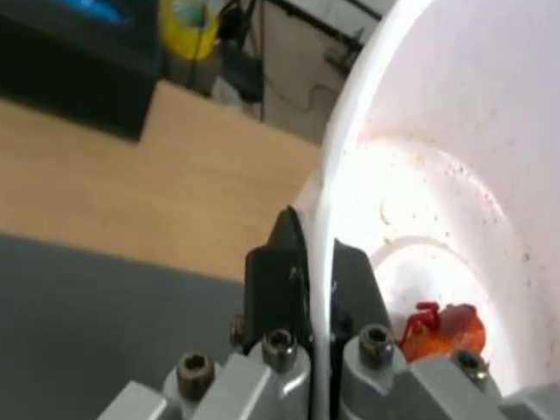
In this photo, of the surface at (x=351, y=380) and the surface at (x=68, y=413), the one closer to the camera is the surface at (x=351, y=380).
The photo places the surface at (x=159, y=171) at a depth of 0.53 meters.
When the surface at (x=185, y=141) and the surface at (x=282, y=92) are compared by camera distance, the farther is the surface at (x=282, y=92).
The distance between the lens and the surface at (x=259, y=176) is 0.63 meters.
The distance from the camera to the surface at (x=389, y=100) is 0.19 meters.
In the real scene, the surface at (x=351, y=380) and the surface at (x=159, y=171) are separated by 0.47 meters, point to point.
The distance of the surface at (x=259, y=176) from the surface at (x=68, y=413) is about 0.37 meters.
